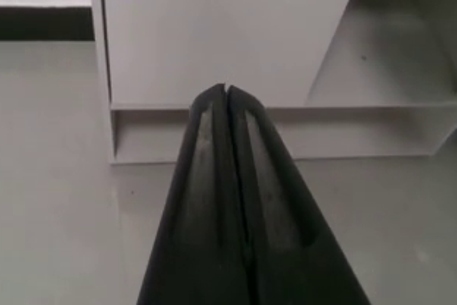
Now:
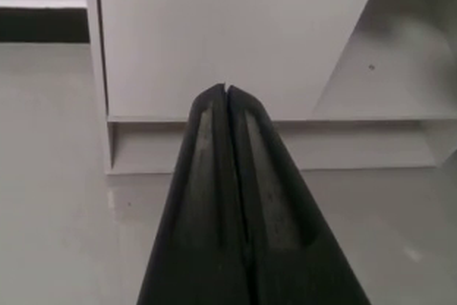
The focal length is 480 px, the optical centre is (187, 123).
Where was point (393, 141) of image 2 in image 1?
[386, 131]
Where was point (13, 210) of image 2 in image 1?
[20, 200]
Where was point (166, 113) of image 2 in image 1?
[167, 101]
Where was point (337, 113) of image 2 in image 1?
[330, 101]
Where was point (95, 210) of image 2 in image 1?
[99, 199]
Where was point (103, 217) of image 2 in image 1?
[106, 206]
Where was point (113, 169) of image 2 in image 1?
[116, 158]
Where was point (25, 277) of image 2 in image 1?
[32, 263]
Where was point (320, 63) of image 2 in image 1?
[311, 51]
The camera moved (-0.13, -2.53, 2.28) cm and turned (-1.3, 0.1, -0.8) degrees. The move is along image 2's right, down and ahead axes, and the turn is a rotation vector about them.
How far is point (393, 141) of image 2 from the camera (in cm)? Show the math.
In image 1: (386, 131)
Lens distortion: small
Corrected for the turn = (386, 131) rotated by (1.3, -0.1, 0.8) degrees = (385, 123)
Parallax in y = 123 - 141 = -18 px
Pixels from centre = 123 - 123 = 0 px
Depth = (focal length × move down - pixels from centre × move ahead) / parallax = (480 × (-2.53) - 0 × 2.28) / (-18) = (-1214.4 - 0) / (-18) = -1214.4 / (-18) = 67.5 cm
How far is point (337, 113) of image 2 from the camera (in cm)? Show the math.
In image 1: (330, 101)
Lens distortion: small
Corrected for the turn = (330, 101) rotated by (1.3, -0.1, 0.8) degrees = (330, 92)
Parallax in y = 92 - 113 = -21 px
Pixels from centre = 92 - 123 = -31 px
Depth = (focal length × move down - pixels from centre × move ahead) / parallax = (480 × (-2.53) - (-31) × 2.28) / (-21) = (-1214.4 - (-70.68)) / (-21) = -1143.72 / (-21) = 54.5 cm
